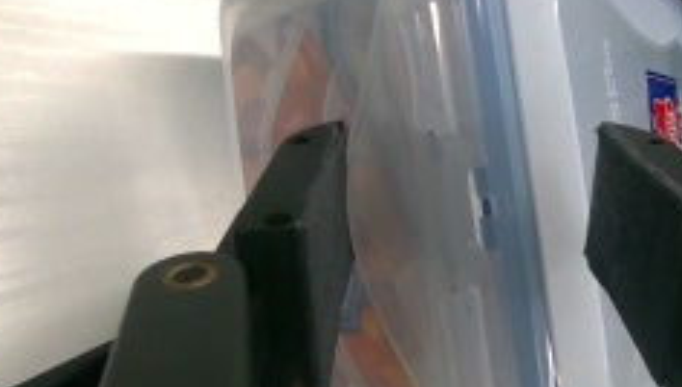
The actual distance between the point at column 455, row 353 and the point at column 322, row 324 is close to 3.9 centimeters.
The actual distance between the point at column 619, row 229 and the point at column 677, row 270 is close to 2.1 centimeters.
The actual distance between the point at column 478, row 189 and the point at column 420, row 21 is close to 3.0 centimeters.
From the viewpoint of this photo, the point at column 619, row 229 is 9.6 centimeters away.
From where the picture was taken, the point at column 677, row 270 is about 7.6 centimeters away.
The range from the camera to the point at column 478, row 189 is 10.5 centimeters.
